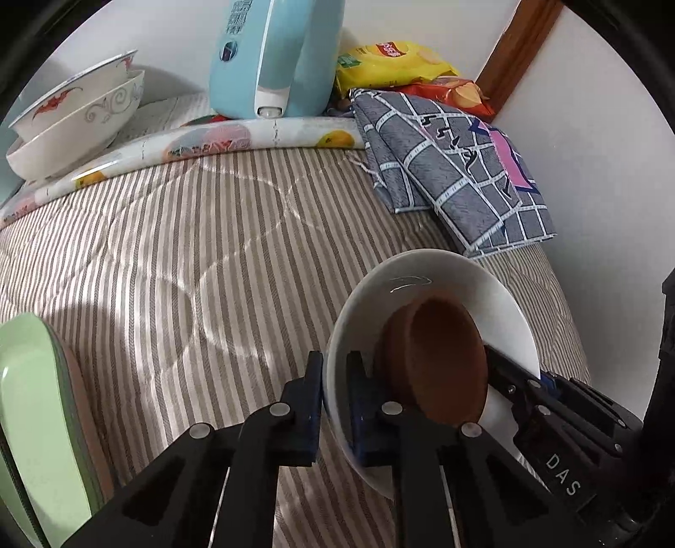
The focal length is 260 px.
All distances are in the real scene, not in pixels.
- the spot at pixel x=342, y=182 to the spot at pixel x=470, y=161 straight line: 14.7cm
- the spot at pixel x=384, y=150 to the spot at pixel x=117, y=237 straight line: 22.9cm
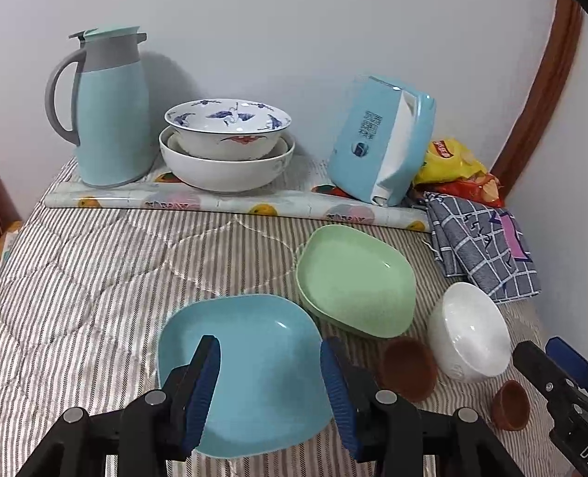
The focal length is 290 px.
- the spot at pixel x=103, y=403 to the spot at pixel x=476, y=91 straight line: 79.5cm
- the spot at pixel x=295, y=417 to the spot at pixel x=274, y=87 straight line: 47.9cm
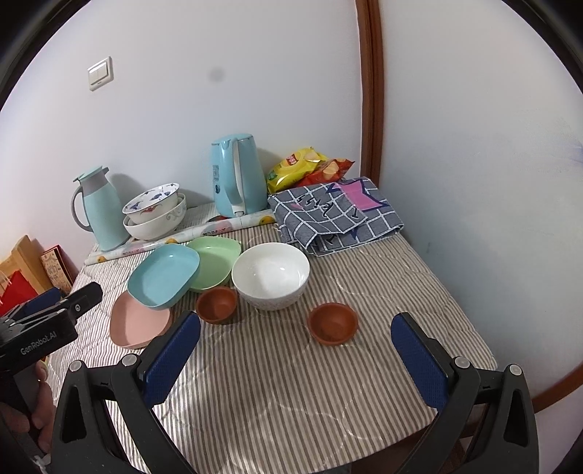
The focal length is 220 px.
- the spot at pixel x=438, y=323 to the spot at pixel x=433, y=97 straight line: 48.6cm
- the spot at pixel x=366, y=269 to the spot at pixel x=412, y=308 straight line: 11.7cm
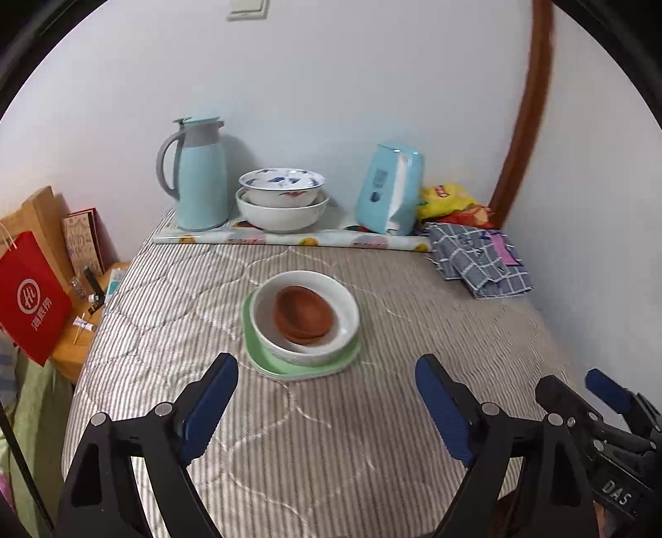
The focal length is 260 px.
- the spot at pixel x=249, y=323 to the spot at pixel x=256, y=219 straight line: 23.4cm
- the spot at pixel x=266, y=151 to the spot at pixel x=393, y=415 straight line: 58.7cm
